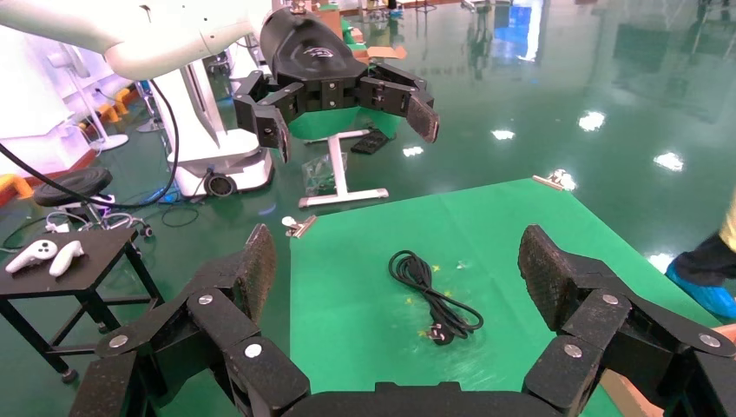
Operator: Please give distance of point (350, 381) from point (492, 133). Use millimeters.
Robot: About 2126 millimeters.
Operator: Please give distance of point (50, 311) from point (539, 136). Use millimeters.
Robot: About 2624 millimeters.
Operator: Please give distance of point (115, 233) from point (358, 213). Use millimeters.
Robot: About 951 millimeters.
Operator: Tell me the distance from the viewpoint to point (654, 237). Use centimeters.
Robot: About 149.6 centimeters.
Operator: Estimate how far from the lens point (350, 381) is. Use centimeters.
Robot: About 49.4 centimeters.
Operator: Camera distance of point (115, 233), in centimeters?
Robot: About 126.5 centimeters.
